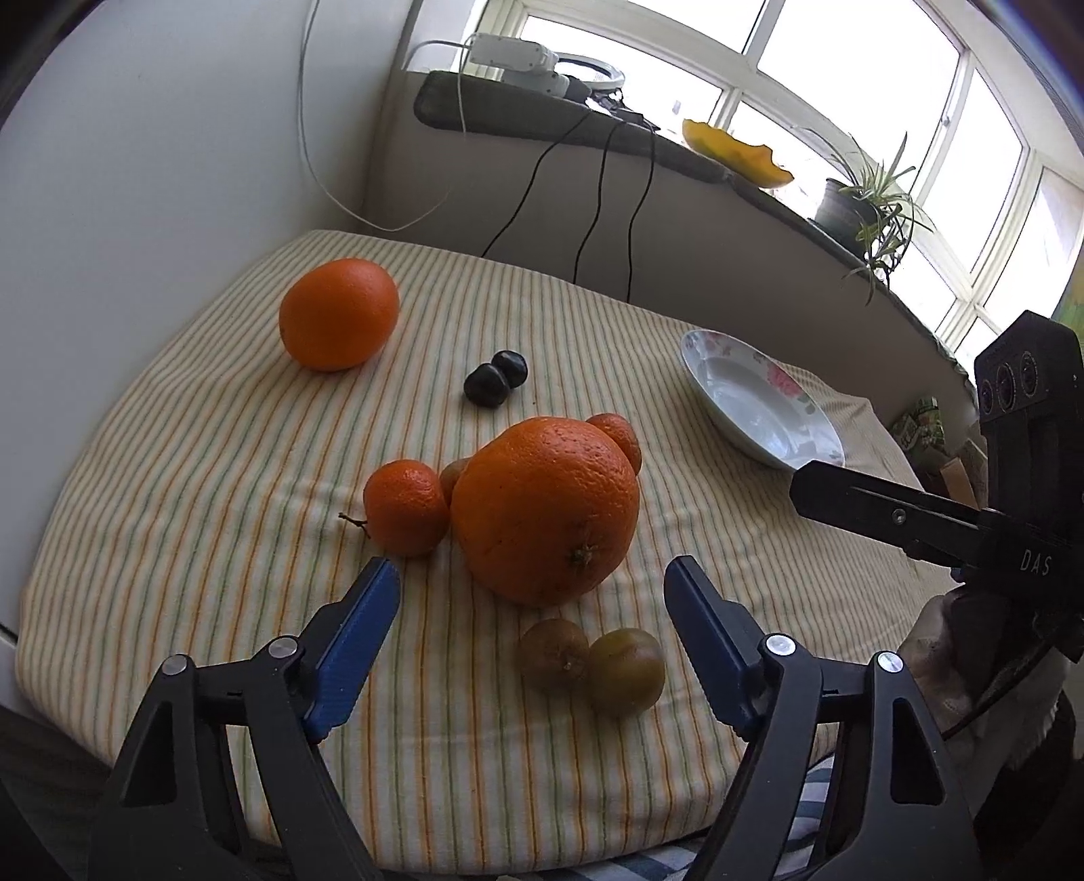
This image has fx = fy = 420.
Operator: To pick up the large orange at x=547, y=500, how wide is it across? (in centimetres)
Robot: 6.8 centimetres
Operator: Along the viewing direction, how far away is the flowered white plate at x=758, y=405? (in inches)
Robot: 13.7 inches
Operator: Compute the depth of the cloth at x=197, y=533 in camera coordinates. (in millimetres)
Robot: 132 millimetres
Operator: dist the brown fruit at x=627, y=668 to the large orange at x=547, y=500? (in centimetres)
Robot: 6.8 centimetres
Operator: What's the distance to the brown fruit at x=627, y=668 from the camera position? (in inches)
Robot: 5.2 inches
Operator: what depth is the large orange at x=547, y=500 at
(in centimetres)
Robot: 13.2 centimetres
